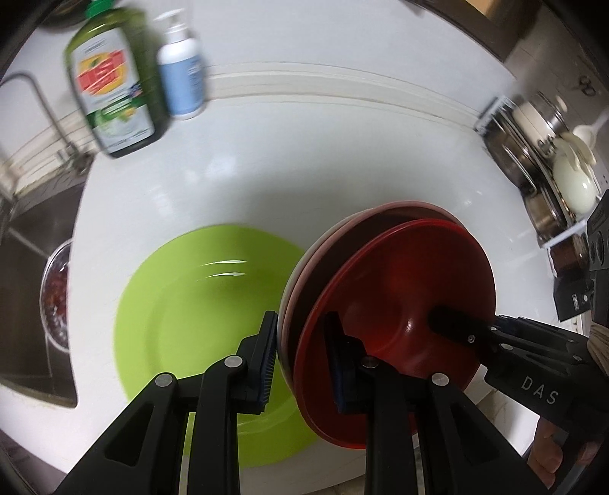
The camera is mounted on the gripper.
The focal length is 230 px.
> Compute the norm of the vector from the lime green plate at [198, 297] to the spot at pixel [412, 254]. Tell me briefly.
About 0.177 meters.
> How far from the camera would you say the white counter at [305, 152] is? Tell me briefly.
I'd estimate 0.293 meters.
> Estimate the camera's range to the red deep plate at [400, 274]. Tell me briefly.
About 0.140 meters from the camera.
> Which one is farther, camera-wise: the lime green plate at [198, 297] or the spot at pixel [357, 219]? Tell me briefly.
Farther: the lime green plate at [198, 297]
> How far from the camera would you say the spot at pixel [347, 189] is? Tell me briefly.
It's roughly 0.281 meters from the lens.
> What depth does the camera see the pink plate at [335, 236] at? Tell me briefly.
It's 0.097 meters away.
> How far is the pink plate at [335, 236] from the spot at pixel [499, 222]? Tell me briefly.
0.458 meters
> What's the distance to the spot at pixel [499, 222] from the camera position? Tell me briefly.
Depth: 0.340 meters.
